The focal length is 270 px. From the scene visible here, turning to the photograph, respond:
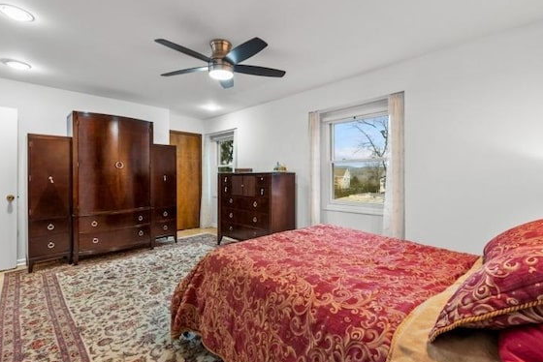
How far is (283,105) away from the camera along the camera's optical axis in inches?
173

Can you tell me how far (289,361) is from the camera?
47.3 inches

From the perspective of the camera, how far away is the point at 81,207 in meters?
3.52

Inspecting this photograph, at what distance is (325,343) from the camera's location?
1.07 meters

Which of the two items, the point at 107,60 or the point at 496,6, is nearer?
the point at 496,6

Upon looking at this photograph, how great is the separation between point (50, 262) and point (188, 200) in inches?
101

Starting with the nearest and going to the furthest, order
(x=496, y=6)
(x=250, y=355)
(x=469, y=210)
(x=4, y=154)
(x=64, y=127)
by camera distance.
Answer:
(x=250, y=355) → (x=496, y=6) → (x=469, y=210) → (x=4, y=154) → (x=64, y=127)

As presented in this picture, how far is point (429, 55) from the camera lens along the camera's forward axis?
284 centimetres

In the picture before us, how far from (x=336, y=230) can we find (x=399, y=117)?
1.56 m

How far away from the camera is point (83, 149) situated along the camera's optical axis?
351 cm

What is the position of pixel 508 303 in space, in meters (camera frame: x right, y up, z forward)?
(0.66, -0.34, 0.78)

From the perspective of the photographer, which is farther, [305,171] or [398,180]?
[305,171]

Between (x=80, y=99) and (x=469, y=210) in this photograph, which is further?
(x=80, y=99)

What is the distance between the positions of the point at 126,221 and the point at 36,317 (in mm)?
1761

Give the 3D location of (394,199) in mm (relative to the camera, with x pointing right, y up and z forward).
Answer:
(1387, -209, 3132)

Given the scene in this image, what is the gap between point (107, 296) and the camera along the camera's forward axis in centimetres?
261

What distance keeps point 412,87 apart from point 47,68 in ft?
13.6

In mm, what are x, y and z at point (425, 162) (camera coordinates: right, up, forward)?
(1629, 205, 2932)

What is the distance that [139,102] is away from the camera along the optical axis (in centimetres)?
454

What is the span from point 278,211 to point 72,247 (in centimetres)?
278

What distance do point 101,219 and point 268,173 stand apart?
236cm

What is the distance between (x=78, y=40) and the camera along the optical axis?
243cm

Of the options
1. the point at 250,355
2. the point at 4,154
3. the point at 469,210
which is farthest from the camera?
the point at 4,154
